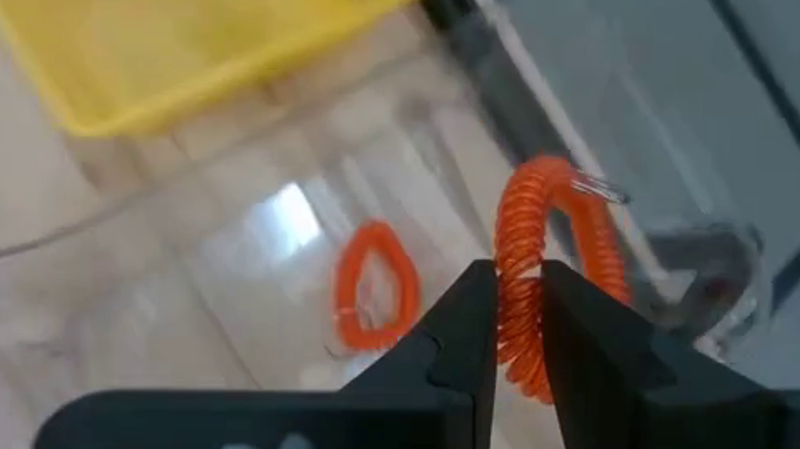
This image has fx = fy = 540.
Prompt: After a horizontal mirror of the image, is the orange keychain at (373,238) found to the left or right of the orange-red spring keychain at (548,183)?
Response: right

Prompt: Shifting my gaze from the orange-red spring keychain at (548,183) to the orange keychain at (373,238) in this shot, do my eyes move left or right?
Response: left

